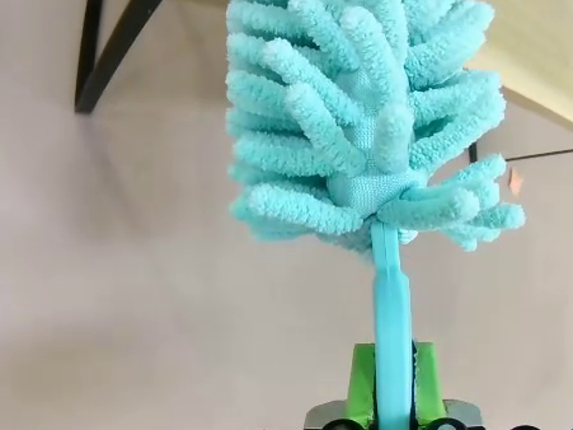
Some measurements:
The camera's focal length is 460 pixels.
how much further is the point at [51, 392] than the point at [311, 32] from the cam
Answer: 13.3 cm
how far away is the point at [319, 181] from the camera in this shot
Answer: 12.4 cm
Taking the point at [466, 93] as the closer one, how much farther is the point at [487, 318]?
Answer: 36.9 cm
